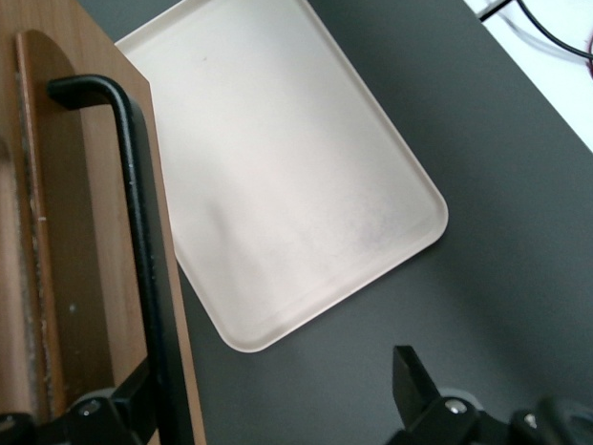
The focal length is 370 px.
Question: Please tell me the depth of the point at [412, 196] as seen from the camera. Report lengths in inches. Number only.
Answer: 15.3

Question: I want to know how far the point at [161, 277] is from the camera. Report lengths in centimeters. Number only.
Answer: 12.8

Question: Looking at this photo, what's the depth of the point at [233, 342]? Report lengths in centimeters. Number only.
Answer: 38.5

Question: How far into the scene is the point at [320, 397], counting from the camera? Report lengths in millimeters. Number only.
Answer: 372

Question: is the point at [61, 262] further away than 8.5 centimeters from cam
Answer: Yes

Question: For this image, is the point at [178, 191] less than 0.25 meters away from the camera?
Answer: No

